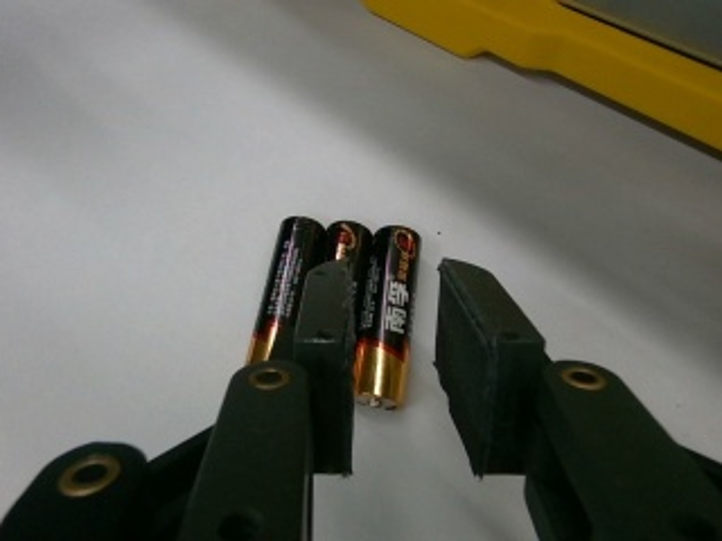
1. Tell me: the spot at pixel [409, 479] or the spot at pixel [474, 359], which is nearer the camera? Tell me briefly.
Closer: the spot at pixel [474, 359]
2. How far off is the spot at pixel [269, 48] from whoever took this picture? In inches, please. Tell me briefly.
Close to 7.7 in.
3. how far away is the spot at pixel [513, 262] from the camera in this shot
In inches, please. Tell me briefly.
The spot at pixel [513, 262] sits about 5.6 in away.
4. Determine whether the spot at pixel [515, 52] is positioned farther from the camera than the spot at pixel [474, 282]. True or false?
true
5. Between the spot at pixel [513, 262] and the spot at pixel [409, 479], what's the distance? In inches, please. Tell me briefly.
About 2.6 in.
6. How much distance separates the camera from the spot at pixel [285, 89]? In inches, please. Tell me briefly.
7.3 in or so.
